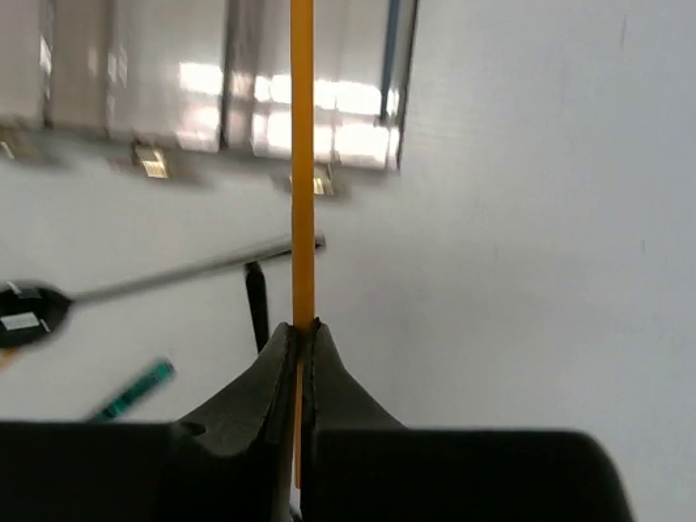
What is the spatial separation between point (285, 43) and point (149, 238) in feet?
0.434

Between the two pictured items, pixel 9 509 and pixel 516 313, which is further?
pixel 516 313

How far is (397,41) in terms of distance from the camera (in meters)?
0.277

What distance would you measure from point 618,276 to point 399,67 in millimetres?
170

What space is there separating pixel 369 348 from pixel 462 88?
154 mm

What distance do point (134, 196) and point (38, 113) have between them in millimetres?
69

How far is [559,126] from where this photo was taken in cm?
28.4

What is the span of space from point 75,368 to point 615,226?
32.8 centimetres

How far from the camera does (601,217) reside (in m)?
0.292

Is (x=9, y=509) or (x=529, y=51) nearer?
(x=9, y=509)

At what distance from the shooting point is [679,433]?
0.311 metres

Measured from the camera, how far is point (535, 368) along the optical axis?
0.305 meters

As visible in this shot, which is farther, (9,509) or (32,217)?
(32,217)

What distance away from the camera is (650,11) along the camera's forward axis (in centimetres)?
27.6

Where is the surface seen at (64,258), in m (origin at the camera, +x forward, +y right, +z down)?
(0.293, -0.167, -0.002)

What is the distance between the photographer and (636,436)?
31.1 centimetres

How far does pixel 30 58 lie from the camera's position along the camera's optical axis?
0.276 meters

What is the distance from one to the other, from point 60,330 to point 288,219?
0.505ft

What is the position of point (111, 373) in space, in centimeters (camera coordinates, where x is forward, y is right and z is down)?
(30.4, -14.4, 6.9)

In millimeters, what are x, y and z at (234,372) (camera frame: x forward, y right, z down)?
(304, -68, 67)

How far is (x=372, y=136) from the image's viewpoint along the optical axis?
28.4cm
